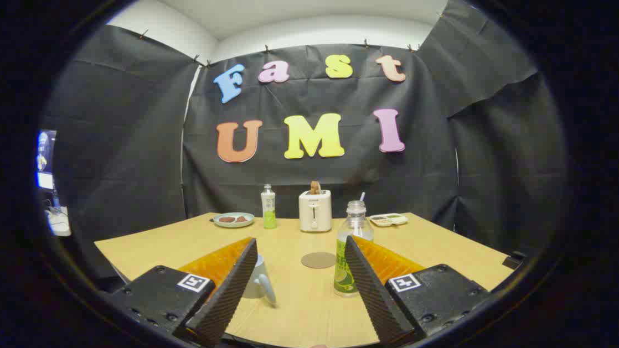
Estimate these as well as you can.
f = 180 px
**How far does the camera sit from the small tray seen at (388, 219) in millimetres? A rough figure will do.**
687mm

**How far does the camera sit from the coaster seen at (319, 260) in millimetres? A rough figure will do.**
424mm

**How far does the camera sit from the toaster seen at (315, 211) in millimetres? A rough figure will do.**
654mm

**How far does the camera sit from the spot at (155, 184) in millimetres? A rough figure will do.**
770mm

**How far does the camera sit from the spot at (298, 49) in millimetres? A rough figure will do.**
1033mm

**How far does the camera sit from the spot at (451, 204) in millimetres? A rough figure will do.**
767mm

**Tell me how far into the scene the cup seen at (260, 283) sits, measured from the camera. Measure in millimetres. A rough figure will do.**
212mm

